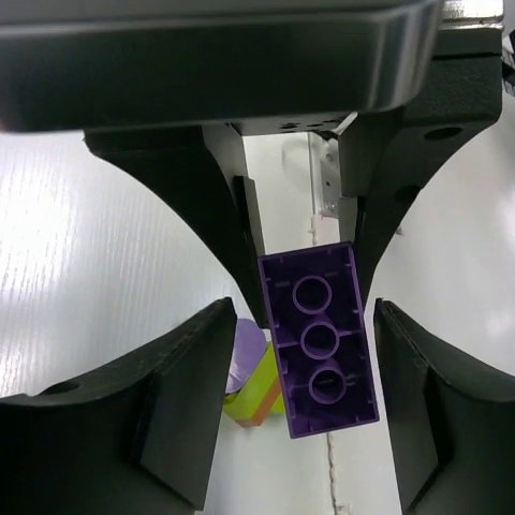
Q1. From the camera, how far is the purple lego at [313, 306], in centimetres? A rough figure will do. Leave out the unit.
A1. 15

